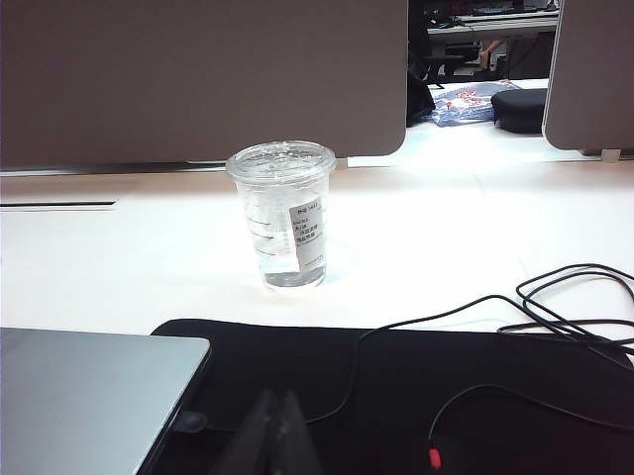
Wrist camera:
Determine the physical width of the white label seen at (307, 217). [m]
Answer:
0.027
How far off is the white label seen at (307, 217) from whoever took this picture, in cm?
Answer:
38.5
